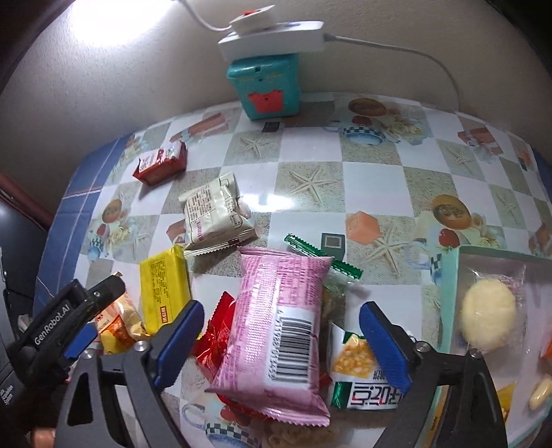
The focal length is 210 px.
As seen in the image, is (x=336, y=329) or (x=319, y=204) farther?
(x=319, y=204)

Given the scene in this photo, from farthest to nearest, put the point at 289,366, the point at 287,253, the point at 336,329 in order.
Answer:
the point at 287,253 > the point at 336,329 > the point at 289,366

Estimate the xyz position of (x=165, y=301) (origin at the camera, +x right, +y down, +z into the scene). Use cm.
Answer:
(-9.6, 5.0, 15.5)

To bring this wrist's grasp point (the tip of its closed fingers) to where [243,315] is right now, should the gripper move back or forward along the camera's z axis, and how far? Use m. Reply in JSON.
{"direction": "back", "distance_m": 0.030}

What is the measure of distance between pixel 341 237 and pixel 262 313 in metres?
0.10

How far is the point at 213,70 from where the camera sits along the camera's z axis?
0.22 metres

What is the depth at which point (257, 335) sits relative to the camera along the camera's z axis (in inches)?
3.62

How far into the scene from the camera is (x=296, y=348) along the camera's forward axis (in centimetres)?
8.9

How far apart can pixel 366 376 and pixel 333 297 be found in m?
0.07

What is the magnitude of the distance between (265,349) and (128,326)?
0.435ft

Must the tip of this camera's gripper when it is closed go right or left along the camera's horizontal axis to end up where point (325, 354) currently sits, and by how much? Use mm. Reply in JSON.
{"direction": "right", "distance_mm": 28}

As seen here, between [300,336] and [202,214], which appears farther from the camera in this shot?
[202,214]

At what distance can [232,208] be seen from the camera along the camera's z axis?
0.17 m

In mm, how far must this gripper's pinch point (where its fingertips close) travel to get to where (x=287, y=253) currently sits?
46

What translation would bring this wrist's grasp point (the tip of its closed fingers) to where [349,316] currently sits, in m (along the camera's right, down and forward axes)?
(0.051, 0.018, 0.016)

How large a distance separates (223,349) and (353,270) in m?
0.10

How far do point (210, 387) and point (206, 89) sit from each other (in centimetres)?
36.4

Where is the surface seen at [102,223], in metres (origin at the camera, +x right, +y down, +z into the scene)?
(-0.263, -0.030, 0.234)

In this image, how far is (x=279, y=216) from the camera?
0.608 feet

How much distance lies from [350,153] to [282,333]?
186 mm

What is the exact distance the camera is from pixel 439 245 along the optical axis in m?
0.15

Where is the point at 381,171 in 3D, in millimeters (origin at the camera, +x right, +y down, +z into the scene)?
(101, -71, 185)

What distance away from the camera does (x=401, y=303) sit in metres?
0.14

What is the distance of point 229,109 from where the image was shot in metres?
0.27

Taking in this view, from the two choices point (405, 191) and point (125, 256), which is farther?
point (125, 256)

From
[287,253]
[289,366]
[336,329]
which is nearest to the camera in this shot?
[289,366]

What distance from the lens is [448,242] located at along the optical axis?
0.15 meters
